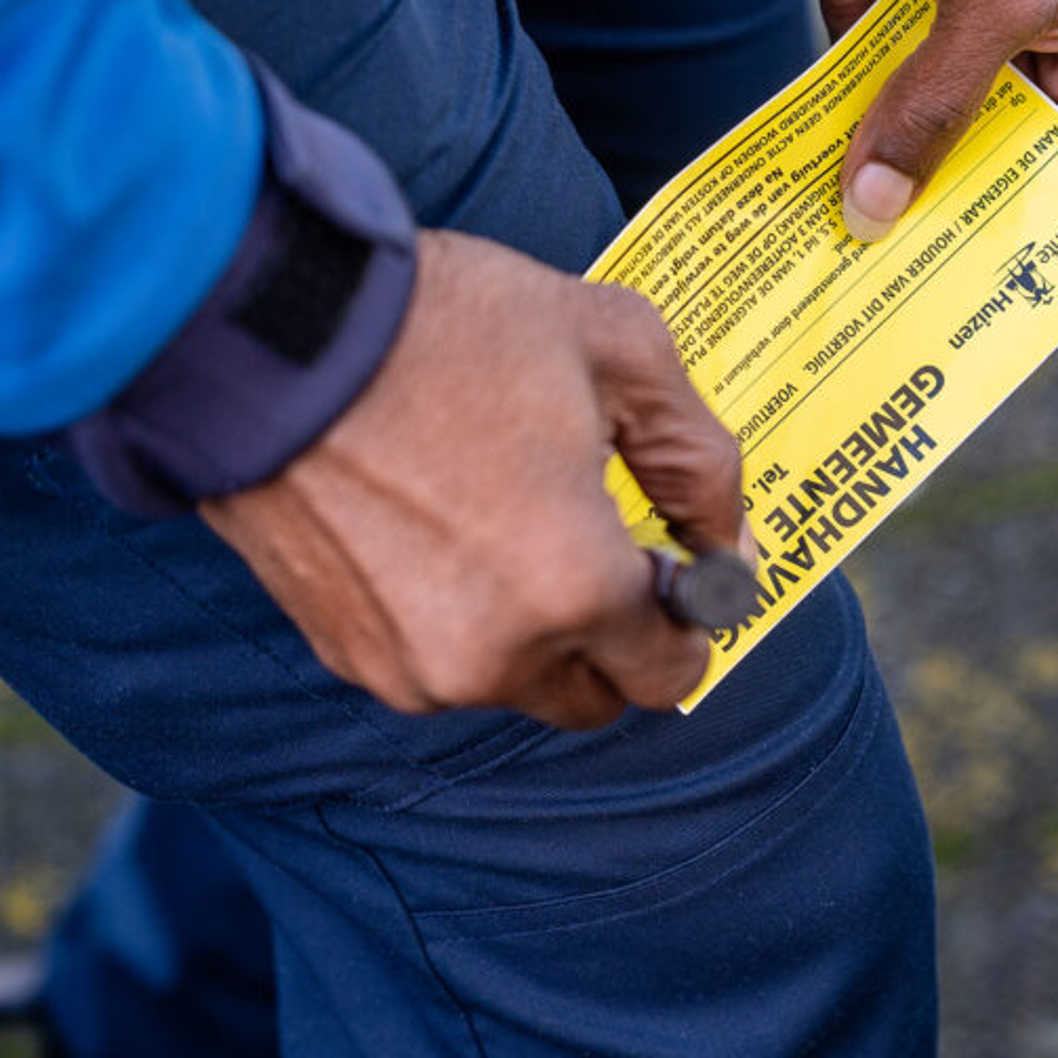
[request] Where along the depth axis is the yellow parking ticket at pixel (x=867, y=310), counting from the camera? Report lengths in metres.
[reply] Looks like 0.673 m.
